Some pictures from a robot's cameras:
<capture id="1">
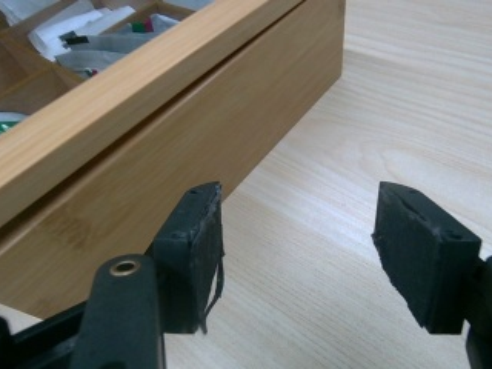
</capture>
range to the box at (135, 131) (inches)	5
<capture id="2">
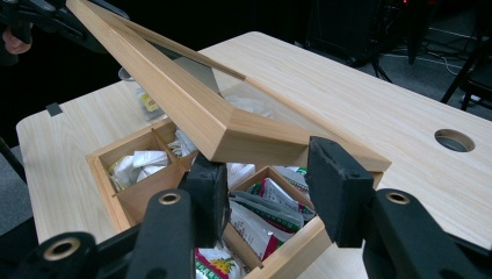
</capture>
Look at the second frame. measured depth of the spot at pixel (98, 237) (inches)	12
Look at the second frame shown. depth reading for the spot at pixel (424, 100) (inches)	18
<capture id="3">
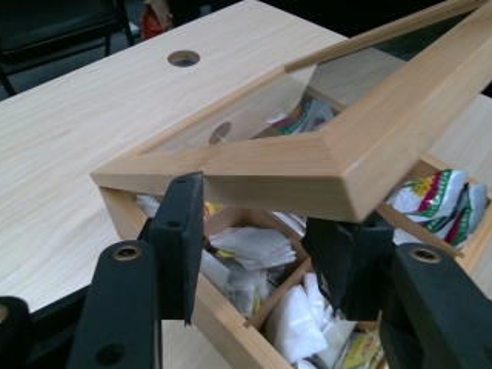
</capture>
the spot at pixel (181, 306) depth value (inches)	3
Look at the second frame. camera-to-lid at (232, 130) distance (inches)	3
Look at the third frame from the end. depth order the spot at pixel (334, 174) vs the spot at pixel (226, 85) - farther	spot at pixel (334, 174)
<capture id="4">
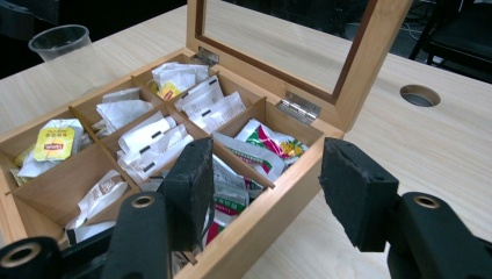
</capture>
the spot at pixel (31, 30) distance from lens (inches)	8
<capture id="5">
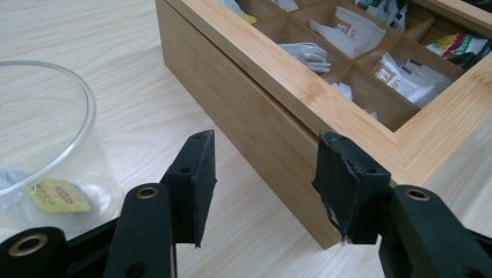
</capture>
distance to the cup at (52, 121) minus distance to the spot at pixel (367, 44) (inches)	-4
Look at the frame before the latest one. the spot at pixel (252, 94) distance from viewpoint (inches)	10
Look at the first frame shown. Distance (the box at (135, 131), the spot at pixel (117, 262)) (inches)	3
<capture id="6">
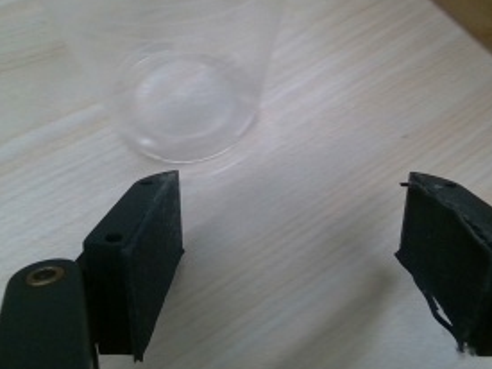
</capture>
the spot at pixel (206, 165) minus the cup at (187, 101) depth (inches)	1
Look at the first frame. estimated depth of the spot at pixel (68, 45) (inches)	7
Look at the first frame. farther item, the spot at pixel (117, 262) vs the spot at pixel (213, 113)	spot at pixel (213, 113)
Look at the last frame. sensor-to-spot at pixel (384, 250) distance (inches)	4
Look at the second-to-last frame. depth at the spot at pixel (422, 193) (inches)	3
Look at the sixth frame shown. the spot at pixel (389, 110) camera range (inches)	5
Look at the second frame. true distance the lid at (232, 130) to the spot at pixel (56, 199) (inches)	15
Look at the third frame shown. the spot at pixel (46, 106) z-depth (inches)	16
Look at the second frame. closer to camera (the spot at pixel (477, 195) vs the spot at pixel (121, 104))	spot at pixel (477, 195)
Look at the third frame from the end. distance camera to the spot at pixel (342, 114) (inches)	8
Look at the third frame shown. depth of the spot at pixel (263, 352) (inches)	7
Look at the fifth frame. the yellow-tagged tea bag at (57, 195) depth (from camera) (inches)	4
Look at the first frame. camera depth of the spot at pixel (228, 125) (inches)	7
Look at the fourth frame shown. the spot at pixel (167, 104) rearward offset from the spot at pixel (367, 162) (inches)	7
